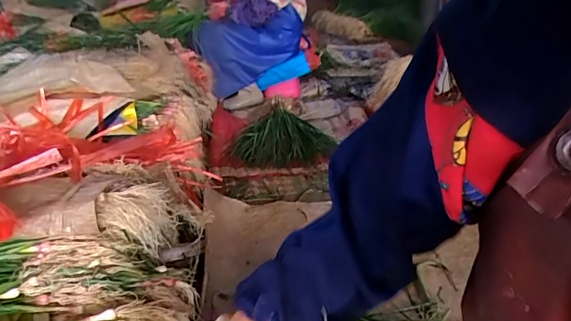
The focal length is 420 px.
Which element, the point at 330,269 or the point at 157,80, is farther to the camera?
the point at 157,80

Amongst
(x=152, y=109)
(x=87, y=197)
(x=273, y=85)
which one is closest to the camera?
(x=87, y=197)

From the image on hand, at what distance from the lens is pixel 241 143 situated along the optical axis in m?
1.70

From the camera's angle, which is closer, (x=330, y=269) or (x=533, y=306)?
(x=533, y=306)

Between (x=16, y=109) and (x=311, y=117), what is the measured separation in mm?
1319

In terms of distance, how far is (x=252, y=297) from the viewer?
1.315 feet

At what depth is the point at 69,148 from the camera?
0.81 metres

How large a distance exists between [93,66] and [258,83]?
4.312 ft

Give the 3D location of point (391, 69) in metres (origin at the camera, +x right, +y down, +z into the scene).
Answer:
(0.466, -0.400, 1.843)

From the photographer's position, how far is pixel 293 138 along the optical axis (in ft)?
5.84

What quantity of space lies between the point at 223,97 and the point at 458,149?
6.602ft

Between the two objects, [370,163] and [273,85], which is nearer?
[370,163]

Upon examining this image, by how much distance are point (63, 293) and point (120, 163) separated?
0.839 ft

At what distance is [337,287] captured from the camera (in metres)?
0.41

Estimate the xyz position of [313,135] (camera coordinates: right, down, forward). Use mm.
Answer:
(120, -110, 1818)

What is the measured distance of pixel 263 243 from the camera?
3.864 ft

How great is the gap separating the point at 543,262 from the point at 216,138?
59.78 inches

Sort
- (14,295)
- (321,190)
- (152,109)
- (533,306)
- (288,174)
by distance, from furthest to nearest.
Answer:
(288,174), (321,190), (152,109), (14,295), (533,306)

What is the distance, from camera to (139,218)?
0.72 meters

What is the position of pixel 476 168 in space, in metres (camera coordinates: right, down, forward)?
(0.111, 0.005, 0.244)

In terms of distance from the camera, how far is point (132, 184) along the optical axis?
2.471ft

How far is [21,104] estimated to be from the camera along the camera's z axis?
1.06 m

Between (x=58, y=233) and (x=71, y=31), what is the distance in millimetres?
2123
